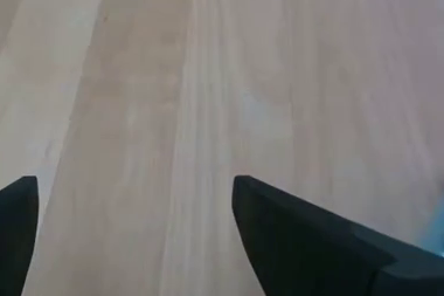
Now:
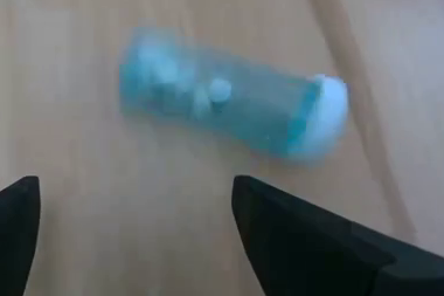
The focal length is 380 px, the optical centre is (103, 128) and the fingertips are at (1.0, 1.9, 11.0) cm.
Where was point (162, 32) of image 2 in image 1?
[385, 131]
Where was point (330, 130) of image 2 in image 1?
out of view
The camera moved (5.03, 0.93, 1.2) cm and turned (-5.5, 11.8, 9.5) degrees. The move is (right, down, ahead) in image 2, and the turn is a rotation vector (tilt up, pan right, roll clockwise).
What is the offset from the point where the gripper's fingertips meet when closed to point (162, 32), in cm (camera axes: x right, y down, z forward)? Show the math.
Match in image 1: (385, 131)
Lens distortion: small
Without the rotation = (385, 131) rotated by (5.5, -11.8, -9.5) degrees = (275, 61)
Disparity in x = 275 − 162 = 113 px
Pixels from centre = 275 − 103 = 172 px
Depth = (focal length × move right − pixels from centre × move ahead) ÷ disparity = (380 × 5.03 − 172 × 1.2) ÷ 113 = (1911.4 − 206.4) ÷ 113 = 1705 ÷ 113 = 15.1 cm
Right of the camera = (x − centre x) × depth ÷ focal length = (162 − 103) × 15.1 ÷ 380 = 2.3 cm
Down from the camera = (y − centre y) × depth ÷ focal length = (32 − 128) × 15.1 ÷ 380 = -3.8 cm
Offset = (right, down, depth) − fingertips = (2.3, -3.8, 15.1) − (1.0, 1.9, 11.0) = (1.3, -5.7, 4.1) cm
Between the fingers? no
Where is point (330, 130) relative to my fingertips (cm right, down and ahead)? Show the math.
Match in image 1: out of view, so can't triangulate
Depth ≈ 11.9 cm
Right of the camera = (x − centre x) × depth ÷ focal length = (330 − 103) × 11.9 ÷ 380 = 7.1 cm
Down from the camera = (y − centre y) × depth ÷ focal length = (130 − 128) × 11.9 ÷ 380 = 0.1 cm
Offset = (right, down, depth) − fingertips = (7.1, 0.1, 11.9) − (1.0, 1.9, 11.0) = (6.1, -1.8, 0.9) cm
Between the fingers? no
